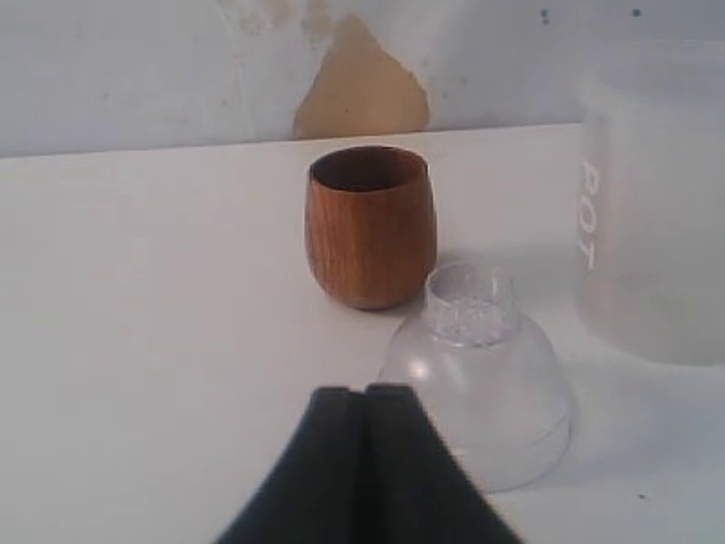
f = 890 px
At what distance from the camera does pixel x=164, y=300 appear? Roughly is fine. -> about 53 centimeters
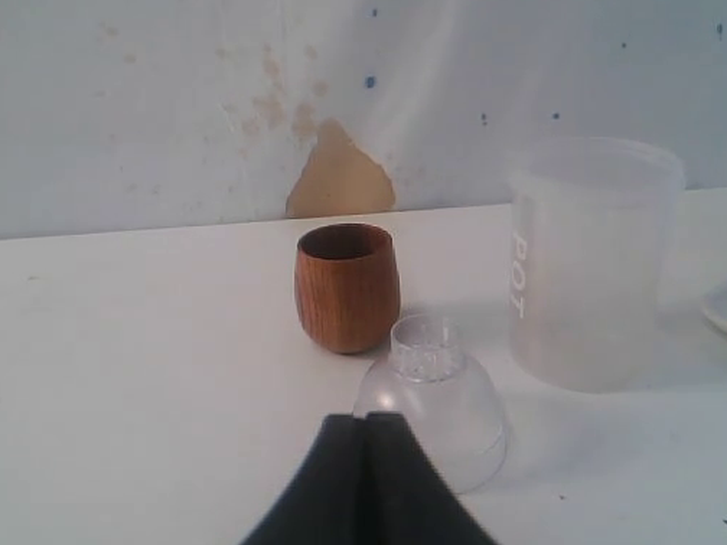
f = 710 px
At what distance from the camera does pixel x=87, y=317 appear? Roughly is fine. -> about 58 centimeters
